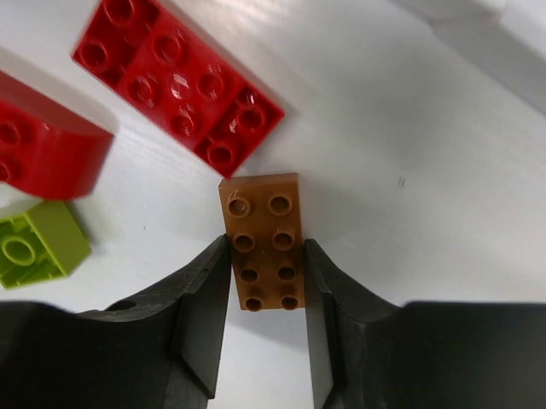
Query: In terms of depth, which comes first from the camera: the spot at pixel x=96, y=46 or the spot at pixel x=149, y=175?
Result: the spot at pixel x=96, y=46
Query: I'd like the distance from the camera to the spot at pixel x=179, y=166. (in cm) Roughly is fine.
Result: 14 cm
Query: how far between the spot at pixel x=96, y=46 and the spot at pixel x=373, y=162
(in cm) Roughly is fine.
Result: 10 cm
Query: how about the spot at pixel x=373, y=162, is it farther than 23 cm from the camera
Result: nope
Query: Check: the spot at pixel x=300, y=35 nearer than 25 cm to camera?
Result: yep
